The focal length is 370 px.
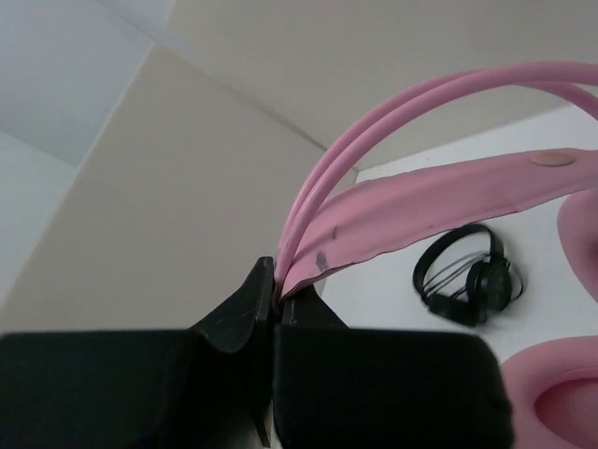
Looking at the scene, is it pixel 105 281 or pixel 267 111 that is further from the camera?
pixel 267 111

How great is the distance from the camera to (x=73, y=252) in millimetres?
595

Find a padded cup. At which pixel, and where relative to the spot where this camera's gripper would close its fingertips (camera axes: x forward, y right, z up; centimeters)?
[551, 393], offset (4.7, 14.3, -7.3)

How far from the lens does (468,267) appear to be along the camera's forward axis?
57.7 cm

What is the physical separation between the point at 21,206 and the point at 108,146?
24.15 inches

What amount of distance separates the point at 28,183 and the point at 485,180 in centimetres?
127.5

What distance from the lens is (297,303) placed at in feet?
0.318

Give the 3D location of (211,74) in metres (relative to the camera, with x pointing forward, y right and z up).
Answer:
(0.773, -0.185, 0.325)

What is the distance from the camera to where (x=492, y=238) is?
529 mm

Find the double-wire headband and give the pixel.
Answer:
[392, 112]

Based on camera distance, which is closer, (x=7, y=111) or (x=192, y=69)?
(x=192, y=69)

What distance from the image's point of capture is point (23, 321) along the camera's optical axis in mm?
549

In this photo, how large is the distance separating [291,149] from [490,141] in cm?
41.4

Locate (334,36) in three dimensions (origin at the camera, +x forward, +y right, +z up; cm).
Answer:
(59.0, 5.7, 30.9)

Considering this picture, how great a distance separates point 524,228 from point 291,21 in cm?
48.4

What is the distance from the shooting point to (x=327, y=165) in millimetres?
122

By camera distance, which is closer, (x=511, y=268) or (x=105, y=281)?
(x=511, y=268)

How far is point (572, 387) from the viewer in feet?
0.636

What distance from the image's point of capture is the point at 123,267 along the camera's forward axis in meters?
0.632
